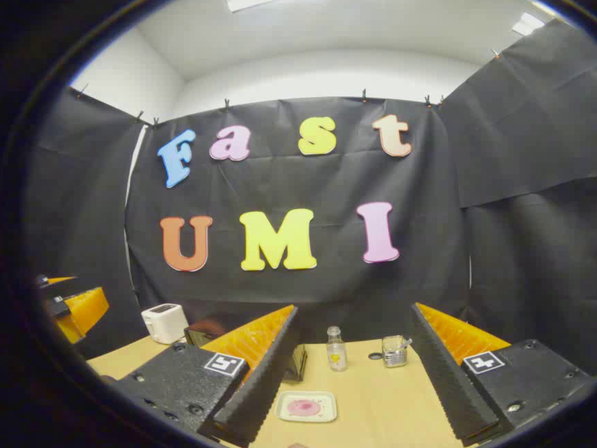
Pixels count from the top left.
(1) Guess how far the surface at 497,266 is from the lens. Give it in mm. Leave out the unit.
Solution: 633
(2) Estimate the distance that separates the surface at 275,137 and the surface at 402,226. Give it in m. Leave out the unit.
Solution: 0.834
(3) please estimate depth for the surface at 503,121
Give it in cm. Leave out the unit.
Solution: 51.8
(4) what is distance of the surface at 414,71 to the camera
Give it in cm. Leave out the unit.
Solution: 134.3
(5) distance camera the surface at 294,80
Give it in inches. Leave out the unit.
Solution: 57.4
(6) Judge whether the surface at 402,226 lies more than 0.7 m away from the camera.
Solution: Yes
